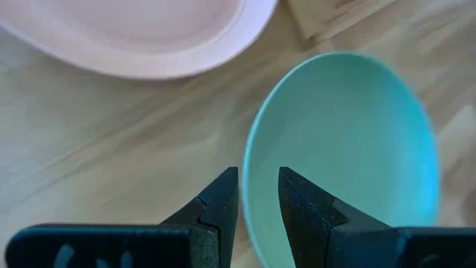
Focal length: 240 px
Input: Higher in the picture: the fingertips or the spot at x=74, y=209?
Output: The fingertips
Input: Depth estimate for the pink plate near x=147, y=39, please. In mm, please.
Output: About 161 mm
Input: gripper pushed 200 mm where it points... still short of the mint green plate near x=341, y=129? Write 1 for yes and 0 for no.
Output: 0
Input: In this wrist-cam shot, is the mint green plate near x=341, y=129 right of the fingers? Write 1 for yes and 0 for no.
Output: 1
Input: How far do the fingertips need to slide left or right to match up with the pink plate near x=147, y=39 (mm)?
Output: Left: 72 mm
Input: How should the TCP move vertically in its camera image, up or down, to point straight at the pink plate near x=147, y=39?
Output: Up
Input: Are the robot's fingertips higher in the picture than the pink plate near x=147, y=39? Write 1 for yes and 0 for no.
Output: 0
